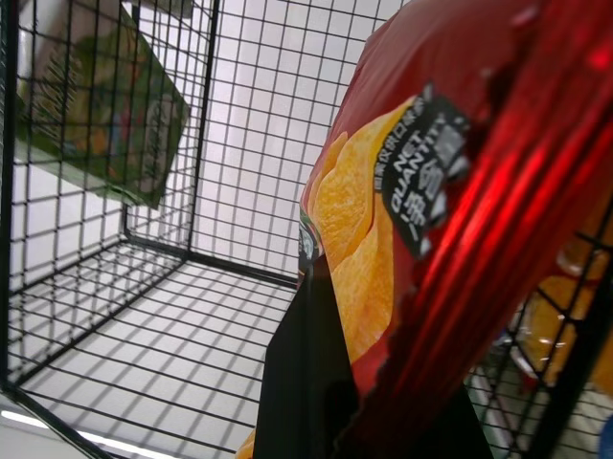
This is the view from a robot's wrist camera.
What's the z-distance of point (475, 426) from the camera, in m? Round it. 0.06 m.
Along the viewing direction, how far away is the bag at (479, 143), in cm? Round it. 5 cm.
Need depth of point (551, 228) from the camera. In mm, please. 47 mm.
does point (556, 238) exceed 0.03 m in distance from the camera Yes.
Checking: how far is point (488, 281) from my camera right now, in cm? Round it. 5 cm.
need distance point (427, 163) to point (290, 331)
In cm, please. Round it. 4 cm.
